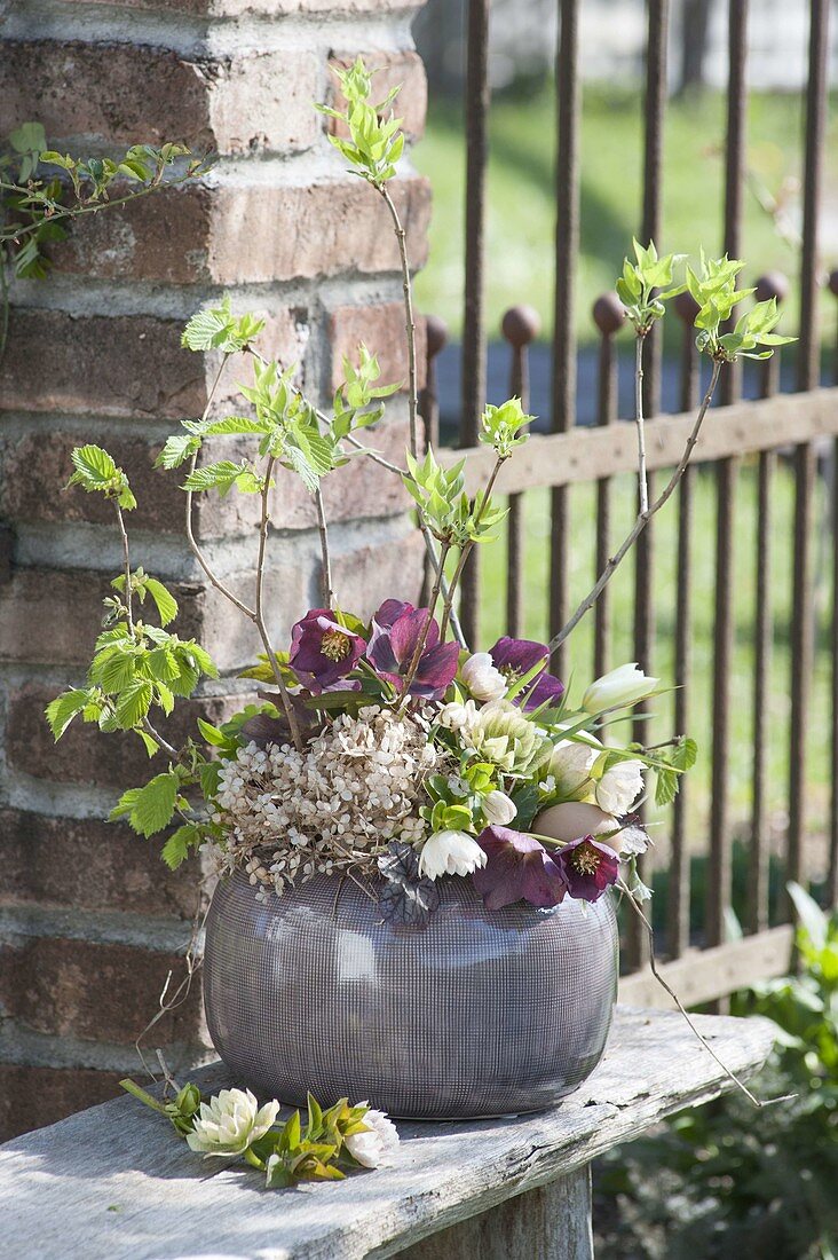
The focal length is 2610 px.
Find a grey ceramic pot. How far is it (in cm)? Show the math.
Position in the image: (408, 999)
Opposite edges: (207, 987), (611, 1010)
Apparent size = √((611 - 207)² + (1010 - 987)²) = 405 px
Actual size ≈ 23.7 cm
Distance = focal length × actual size / apparent size = 2610 × 23.7 / 405 = 152.7 cm
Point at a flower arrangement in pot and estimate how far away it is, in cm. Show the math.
Position in the image: (396, 750)
Opposite edges: (358, 62), (403, 1112)
Apparent size = √((403 - 358)² + (1112 - 62)²) = 1051 px
Actual size ≈ 61.8 cm
Distance = focal length × actual size / apparent size = 2610 × 61.8 / 1051 = 153.5 cm
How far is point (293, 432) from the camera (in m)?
1.48
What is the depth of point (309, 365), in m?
1.74
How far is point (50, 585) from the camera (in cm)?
171.1
